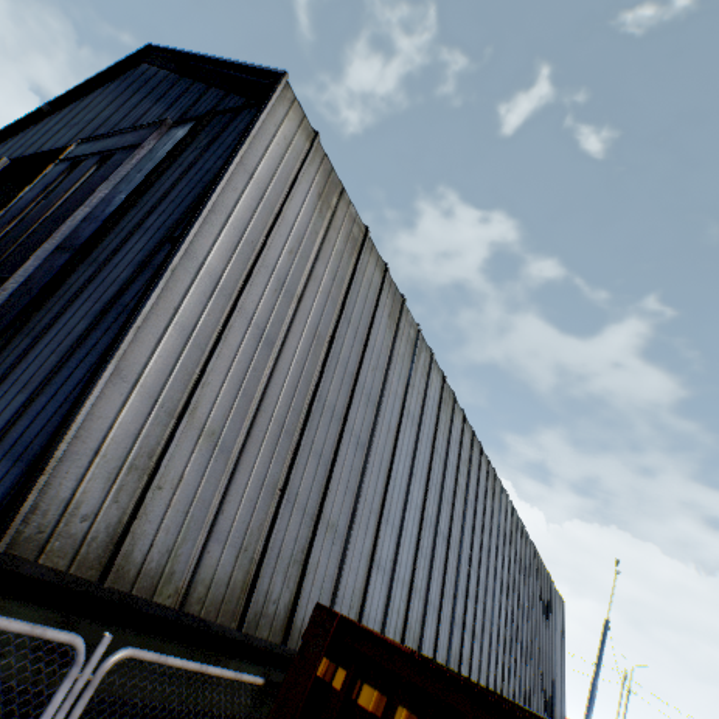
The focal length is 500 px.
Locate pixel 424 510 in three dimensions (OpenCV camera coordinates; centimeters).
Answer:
(203, 469, 1580)

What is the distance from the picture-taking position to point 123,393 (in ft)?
21.6

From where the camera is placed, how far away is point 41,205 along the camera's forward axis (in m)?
12.6

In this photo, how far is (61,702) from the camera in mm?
3428

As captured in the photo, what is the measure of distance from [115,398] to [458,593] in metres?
16.2

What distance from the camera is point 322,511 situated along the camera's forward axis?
34.7 feet

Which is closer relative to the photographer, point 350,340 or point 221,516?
point 221,516

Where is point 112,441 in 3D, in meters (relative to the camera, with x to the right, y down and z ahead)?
(-3.19, 1.05, 6.43)

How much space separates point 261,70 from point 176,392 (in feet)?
26.2

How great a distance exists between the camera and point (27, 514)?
18.0 feet

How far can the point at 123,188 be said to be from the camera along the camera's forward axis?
11.2 metres

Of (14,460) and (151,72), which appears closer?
(14,460)

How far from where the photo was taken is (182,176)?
10.2 m

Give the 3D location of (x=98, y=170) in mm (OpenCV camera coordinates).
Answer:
(-6913, -5025, 12882)

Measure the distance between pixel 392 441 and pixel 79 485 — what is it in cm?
920

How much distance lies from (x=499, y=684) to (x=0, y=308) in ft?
80.6

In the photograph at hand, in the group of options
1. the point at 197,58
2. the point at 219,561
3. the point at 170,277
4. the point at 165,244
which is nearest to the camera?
the point at 170,277

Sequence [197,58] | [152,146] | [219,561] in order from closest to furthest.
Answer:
[219,561] → [152,146] → [197,58]

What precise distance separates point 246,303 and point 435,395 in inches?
401

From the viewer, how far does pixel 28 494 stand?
543 centimetres

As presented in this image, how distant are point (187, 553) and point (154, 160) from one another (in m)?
8.81

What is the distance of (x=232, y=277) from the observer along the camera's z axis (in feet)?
28.0

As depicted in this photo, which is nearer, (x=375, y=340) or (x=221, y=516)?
(x=221, y=516)
